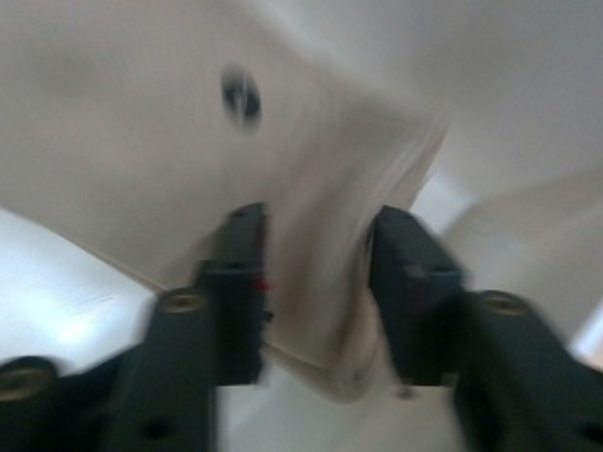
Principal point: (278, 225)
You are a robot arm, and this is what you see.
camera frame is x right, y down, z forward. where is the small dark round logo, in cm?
[-1.3, -4.4, 13.5]
